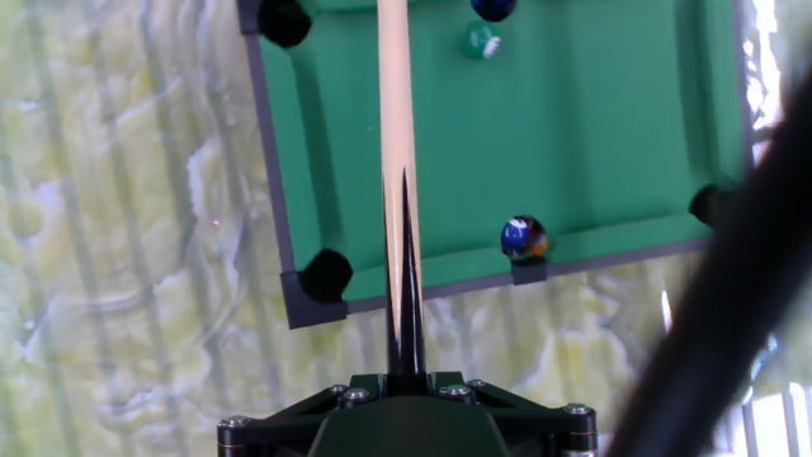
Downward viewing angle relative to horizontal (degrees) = 83 deg
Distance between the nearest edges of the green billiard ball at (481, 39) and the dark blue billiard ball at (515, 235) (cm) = 11 cm
